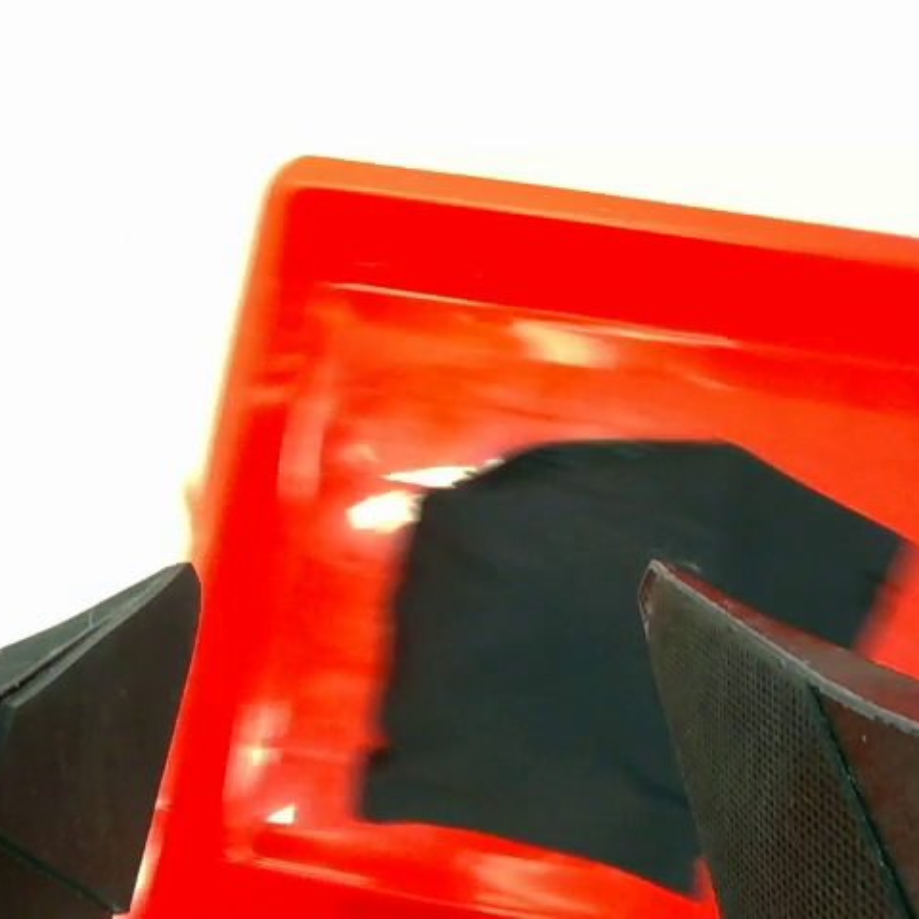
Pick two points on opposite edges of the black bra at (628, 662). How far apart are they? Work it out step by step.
Actual size ≈ 17.4 cm
Edge pixels: (584, 855), (680, 443)
Size in pixels = √((680 - 584)² + (855 - 443)²) = 423 px
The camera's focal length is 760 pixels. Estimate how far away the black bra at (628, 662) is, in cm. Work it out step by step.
Depth = focal length · actual size / size in pixels = 760 · 17.4 / 423 = 31.3 cm
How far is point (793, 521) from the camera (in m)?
0.318
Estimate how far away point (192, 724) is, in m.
0.258
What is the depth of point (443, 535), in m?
0.321
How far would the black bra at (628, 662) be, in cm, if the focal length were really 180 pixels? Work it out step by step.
Depth = focal length · actual size / size in pixels = 180 · 17.4 / 423 = 7.4 cm
